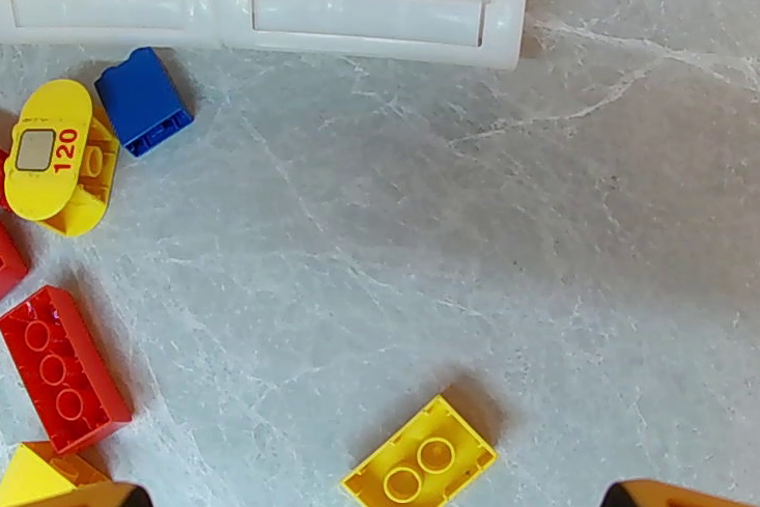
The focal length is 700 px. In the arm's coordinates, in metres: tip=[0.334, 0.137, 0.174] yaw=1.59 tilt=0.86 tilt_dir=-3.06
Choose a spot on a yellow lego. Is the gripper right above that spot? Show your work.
Yellow lego: at (438, 454)
Going straight down, the gripper lands at: (399, 453)
Error right in the picture: about 0.014 m
Error up in the picture: about 0.000 m
Picture right, in the arm's axes = (cos(yaw), sin(yaw)) = (cos(1.59), sin(1.59)) = (-0.019, 1.000)
Picture up, in the arm's axes = (-sin(yaw), cos(yaw)) = (-1.000, -0.019)
Move = error right * picture right + error up * picture up = 0.014 * (-0.019, 1.000) + 0.000 * (-1.000, -0.019) = (0.000, 0.014) m
Target = tip + move = (0.334, 0.137) + (0.000, 0.014) = (0.334, 0.151) m
Length of the move = sqrt(0.000^2 + 0.014^2) = 0.014 m
Lined up (within 0.02 m)? 0.014 < 0.02, so yes
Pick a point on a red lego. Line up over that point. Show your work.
Red lego: at (64, 373)
Going straight down, the gripper lands at: (399, 453)
Error right in the picture: about -0.133 m
Error up in the picture: about 0.026 m
Picture right, in the arm's axes = (cos(yaw), sin(yaw)) = (cos(1.59), sin(1.59)) = (-0.019, 1.000)
Picture up, in the arm's axes = (-sin(yaw), cos(yaw)) = (-1.000, -0.019)
Move = error right * picture right + error up * picture up = -0.133 * (-0.019, 1.000) + 0.026 * (-1.000, -0.019) = (-0.023, -0.133) m
Target = tip + move = (0.334, 0.137) + (-0.023, -0.133) = (0.311, 0.004) m
Length of the move = sqrt((-0.023)^2 + (-0.133)^2) = 0.135 m
Lined up before the move (within 0.02 m)? 0.135 >= 0.02, so no
